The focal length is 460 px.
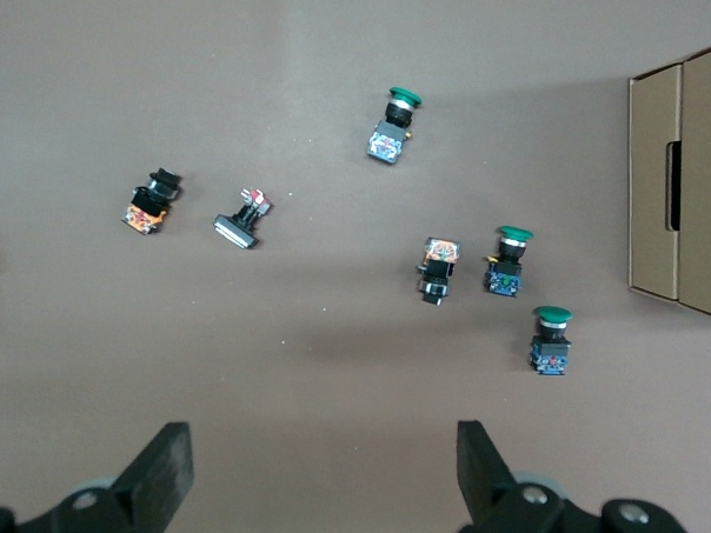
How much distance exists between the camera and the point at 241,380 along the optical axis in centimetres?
58.3

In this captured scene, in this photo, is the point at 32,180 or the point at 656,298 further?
the point at 32,180

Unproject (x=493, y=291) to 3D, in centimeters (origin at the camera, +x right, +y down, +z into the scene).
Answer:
(16.3, 2.9, 53.7)

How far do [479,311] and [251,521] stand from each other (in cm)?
42.0

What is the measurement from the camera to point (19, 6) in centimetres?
51.7

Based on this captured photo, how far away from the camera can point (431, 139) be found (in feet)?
1.746

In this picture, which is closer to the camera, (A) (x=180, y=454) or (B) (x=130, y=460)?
(A) (x=180, y=454)

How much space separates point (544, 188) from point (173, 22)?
1.543 feet

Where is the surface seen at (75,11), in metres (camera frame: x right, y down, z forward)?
(-0.320, -0.292, 0.516)

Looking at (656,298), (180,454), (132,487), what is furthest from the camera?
(656,298)

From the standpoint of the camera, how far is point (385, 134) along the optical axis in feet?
1.666

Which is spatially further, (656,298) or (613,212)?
(613,212)

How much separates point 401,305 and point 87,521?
481mm

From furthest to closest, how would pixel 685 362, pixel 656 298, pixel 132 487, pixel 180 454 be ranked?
pixel 685 362
pixel 656 298
pixel 180 454
pixel 132 487

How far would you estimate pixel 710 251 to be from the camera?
41.7cm

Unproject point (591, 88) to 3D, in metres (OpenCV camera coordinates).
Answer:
(0.270, -0.203, 0.520)

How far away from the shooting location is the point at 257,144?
1.759ft

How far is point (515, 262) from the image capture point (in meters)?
0.535

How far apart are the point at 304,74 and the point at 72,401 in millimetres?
513

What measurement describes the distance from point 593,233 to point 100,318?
0.620 meters

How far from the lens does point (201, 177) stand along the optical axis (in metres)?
0.543

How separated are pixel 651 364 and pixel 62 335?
750 mm

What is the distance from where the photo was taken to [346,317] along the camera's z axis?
567 mm
